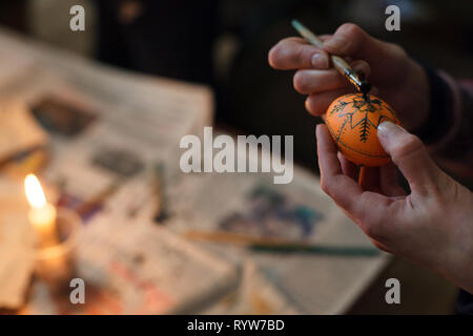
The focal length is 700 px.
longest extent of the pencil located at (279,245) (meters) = 0.182
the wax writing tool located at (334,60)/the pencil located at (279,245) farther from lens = pencil
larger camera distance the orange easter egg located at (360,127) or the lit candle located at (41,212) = lit candle
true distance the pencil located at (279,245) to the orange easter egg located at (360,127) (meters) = 0.208
